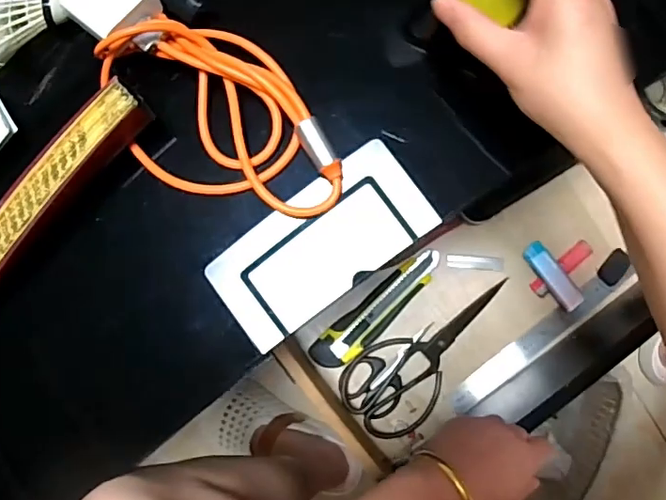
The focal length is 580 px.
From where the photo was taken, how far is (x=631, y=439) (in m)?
0.716

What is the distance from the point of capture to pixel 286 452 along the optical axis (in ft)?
2.173

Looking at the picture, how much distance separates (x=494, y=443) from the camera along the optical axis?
14.96 inches

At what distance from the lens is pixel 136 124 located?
337mm

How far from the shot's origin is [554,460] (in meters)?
0.668

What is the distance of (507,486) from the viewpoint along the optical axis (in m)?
0.363

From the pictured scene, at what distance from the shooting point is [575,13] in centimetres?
25.0

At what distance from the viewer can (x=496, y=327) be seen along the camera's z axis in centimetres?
56.3

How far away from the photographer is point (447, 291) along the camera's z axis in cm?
56.5
